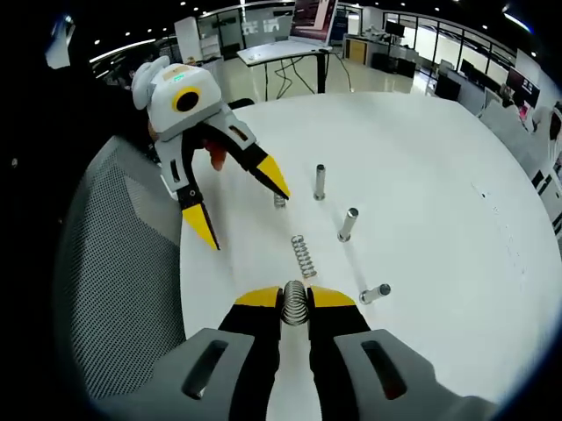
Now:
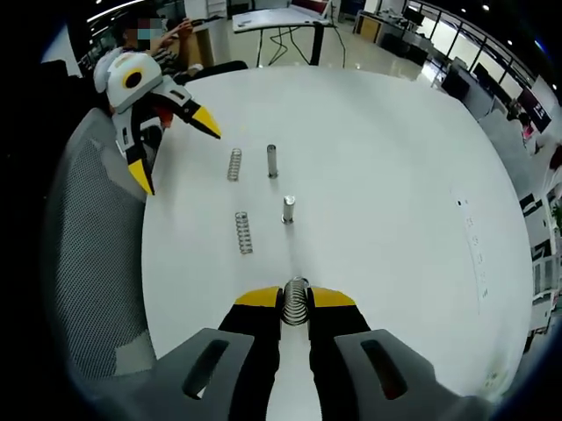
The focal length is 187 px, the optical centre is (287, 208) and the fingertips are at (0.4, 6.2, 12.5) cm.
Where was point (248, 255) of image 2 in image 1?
[311, 278]
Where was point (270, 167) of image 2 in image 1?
[318, 189]
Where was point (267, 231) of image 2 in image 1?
[326, 251]
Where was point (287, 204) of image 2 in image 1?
[349, 218]
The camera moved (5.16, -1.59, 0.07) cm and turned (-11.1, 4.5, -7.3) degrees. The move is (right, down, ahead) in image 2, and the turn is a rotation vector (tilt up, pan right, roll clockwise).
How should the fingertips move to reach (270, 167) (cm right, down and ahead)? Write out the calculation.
In image 1: (318, 189)
Lens distortion: small
Without the rotation = (318, 189) rotated by (11.1, -4.5, 7.3) degrees = (309, 155)
Disparity in x = 309 - 270 = 39 px
Pixels from centre = 309 - 287 = 22 px
Depth = (focal length * move right - pixels from centre * move ahead) / disparity = (187 * 5.16 - 22 * 0.07) / 39 = (964.92 - 1.54) / 39 = 963.38 / 39 = 24.7 cm
Right of the camera = (x - centre x) * depth / focal length = (270 - 287) * 24.7 / 187 = -2.2 cm
Down from the camera = (y - centre y) * depth / focal length = (167 - 208) * 24.7 / 187 = -5.4 cm
Offset = (right, down, depth) - fingertips = (-2.2, -5.4, 24.7) - (0.4, 6.2, 12.5) = (-2.6, -11.6, 12.2) cm
Between the fingers? no
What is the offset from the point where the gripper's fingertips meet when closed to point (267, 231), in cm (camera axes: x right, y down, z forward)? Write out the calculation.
In image 1: (326, 251)
Lens distortion: small
Without the rotation = (326, 251) rotated by (11.1, -4.5, 7.3) degrees = (307, 217)
Disparity in x = 307 - 267 = 40 px
Pixels from centre = 307 - 287 = 20 px
Depth = (focal length * move right - pixels from centre * move ahead) / disparity = (187 * 5.16 - 20 * 0.07) / 40 = (964.92 - 1.4) / 40 = 963.52 / 40 = 24.1 cm
Right of the camera = (x - centre x) * depth / focal length = (267 - 287) * 24.1 / 187 = -2.6 cm
Down from the camera = (y - centre y) * depth / focal length = (231 - 208) * 24.1 / 187 = 3.0 cm
Offset = (right, down, depth) - fingertips = (-2.6, 3.0, 24.1) - (0.4, 6.2, 12.5) = (-3.0, -3.2, 11.6) cm
Between the fingers? no
